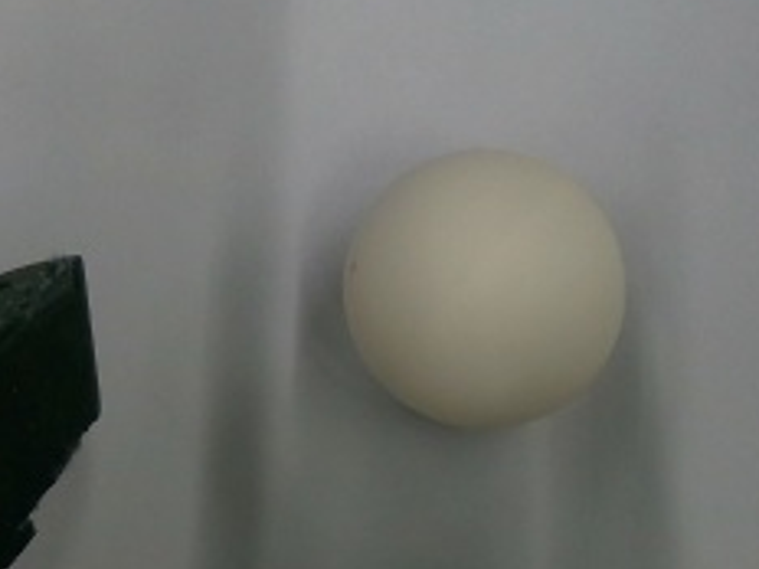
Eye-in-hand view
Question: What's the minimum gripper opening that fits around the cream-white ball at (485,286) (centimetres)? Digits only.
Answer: 3.7

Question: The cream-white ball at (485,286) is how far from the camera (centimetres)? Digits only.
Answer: 8.6

